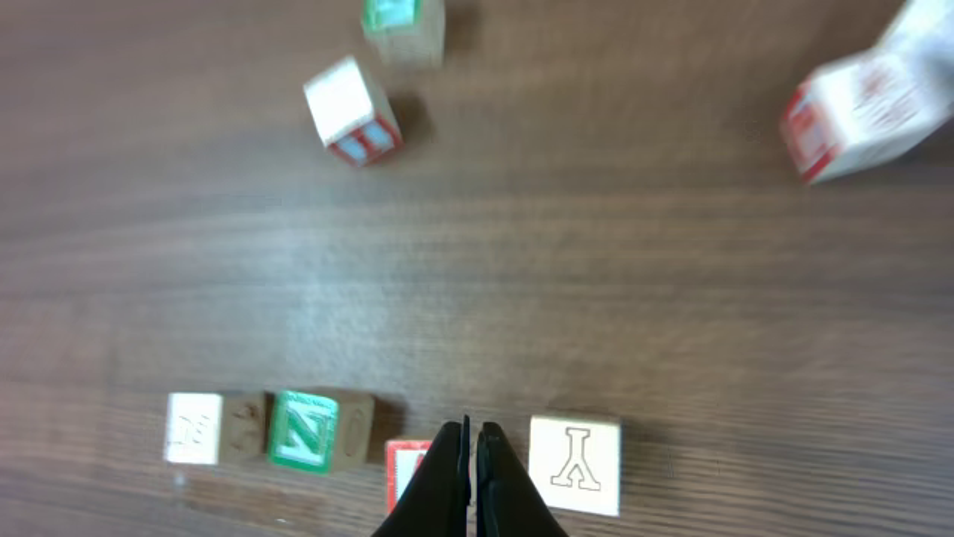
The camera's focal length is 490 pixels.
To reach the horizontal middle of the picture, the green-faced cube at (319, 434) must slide right.
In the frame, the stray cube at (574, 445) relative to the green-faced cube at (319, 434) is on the right.
